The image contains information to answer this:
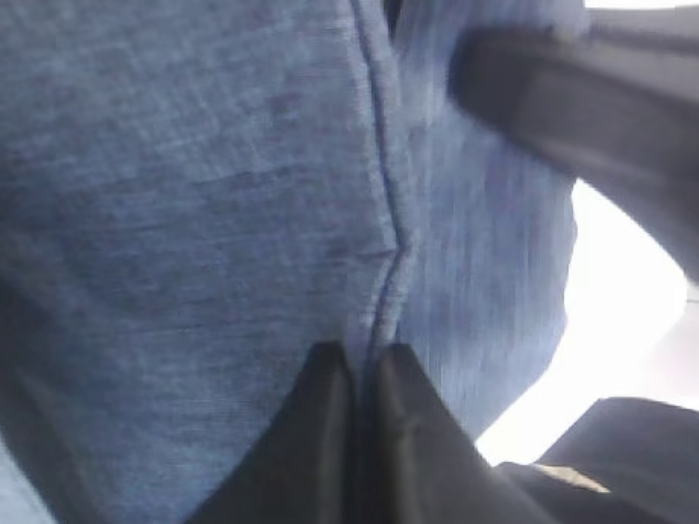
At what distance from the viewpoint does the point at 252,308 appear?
4.72 inches

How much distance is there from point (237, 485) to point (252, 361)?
0.146 feet

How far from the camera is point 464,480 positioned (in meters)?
0.081

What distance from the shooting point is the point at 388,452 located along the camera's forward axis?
0.091 m

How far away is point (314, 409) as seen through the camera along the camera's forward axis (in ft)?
0.314

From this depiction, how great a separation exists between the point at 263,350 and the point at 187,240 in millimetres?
22

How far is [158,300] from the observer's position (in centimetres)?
12.2

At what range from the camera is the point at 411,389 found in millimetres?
101

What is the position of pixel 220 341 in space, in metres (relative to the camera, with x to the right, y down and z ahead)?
(-0.021, 0.013, 0.123)

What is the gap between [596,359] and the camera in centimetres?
65.8

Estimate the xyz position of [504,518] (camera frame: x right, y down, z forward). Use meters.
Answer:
(0.015, 0.025, 0.074)

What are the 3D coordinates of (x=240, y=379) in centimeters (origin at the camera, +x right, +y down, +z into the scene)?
(-1.8, 1.9, 12.6)

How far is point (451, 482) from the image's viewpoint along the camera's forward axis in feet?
0.265

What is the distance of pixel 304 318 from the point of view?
0.389 ft
